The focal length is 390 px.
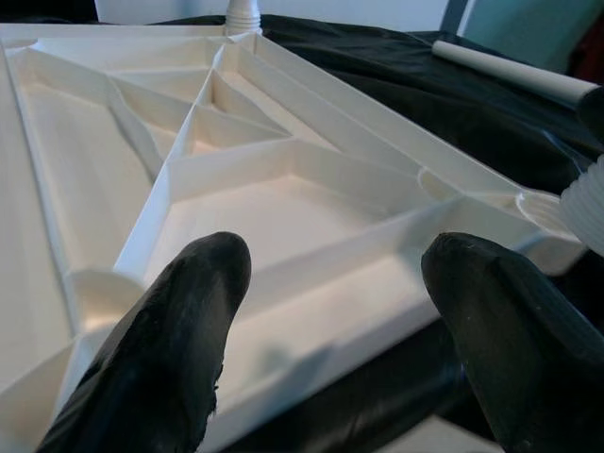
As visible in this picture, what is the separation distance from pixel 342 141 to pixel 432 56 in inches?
19.93

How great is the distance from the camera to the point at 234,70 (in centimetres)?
40.3

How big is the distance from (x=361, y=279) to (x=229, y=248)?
108 mm

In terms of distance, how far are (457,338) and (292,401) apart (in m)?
0.081

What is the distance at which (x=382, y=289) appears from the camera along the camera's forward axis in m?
0.186

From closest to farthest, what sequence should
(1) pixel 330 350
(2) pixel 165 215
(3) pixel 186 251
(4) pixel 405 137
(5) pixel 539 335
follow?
(5) pixel 539 335, (3) pixel 186 251, (1) pixel 330 350, (2) pixel 165 215, (4) pixel 405 137

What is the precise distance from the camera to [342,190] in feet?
0.808

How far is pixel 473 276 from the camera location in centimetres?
8.0

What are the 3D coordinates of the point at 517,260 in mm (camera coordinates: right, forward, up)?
(42, 74, -6)

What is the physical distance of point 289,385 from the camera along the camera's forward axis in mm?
138

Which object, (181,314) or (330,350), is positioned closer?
(181,314)

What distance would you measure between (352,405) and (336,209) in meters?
0.116

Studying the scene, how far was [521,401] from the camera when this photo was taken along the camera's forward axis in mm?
65

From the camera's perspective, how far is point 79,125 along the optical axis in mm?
254

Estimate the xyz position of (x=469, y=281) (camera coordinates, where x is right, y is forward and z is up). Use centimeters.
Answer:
(3.5, 8.2, -1.2)

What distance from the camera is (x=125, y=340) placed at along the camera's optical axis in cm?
6.0

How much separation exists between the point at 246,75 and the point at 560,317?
38.5 cm

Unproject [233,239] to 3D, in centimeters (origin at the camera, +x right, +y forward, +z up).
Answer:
(-1.9, 9.9, -0.3)

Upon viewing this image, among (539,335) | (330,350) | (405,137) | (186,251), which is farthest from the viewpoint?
(405,137)

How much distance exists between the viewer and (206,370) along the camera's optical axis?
0.071m

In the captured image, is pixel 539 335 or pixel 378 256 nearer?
pixel 539 335

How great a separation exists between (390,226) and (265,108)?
7.63 inches
